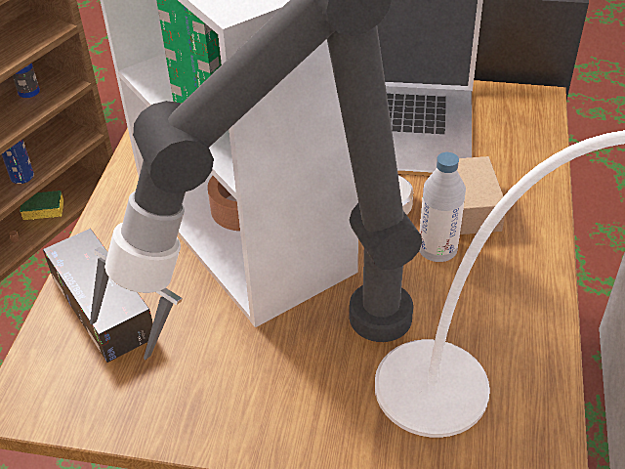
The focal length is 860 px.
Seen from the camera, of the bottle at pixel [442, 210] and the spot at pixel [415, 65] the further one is the spot at pixel [415, 65].
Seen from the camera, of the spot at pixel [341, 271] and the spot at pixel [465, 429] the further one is the spot at pixel [341, 271].
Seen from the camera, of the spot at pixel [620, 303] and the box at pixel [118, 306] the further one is the spot at pixel [620, 303].
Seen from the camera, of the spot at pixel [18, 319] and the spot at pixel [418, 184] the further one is the spot at pixel [18, 319].
